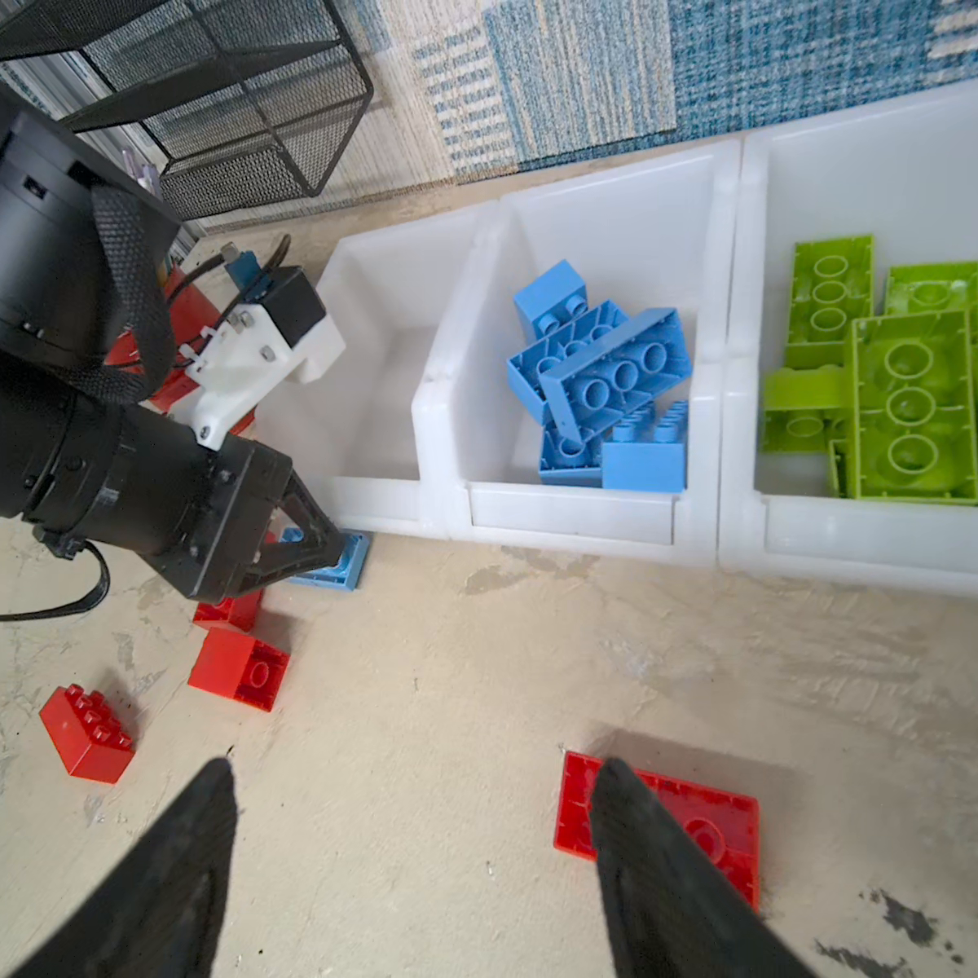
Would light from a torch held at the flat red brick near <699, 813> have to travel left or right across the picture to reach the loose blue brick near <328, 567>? left
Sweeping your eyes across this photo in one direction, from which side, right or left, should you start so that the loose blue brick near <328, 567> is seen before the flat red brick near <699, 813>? left
